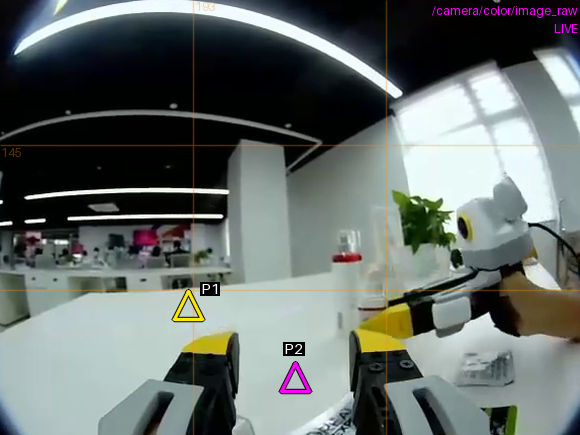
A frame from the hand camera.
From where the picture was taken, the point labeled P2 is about 175 millimetres away.
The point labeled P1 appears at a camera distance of 514 millimetres.
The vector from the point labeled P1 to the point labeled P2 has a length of 451 millimetres.
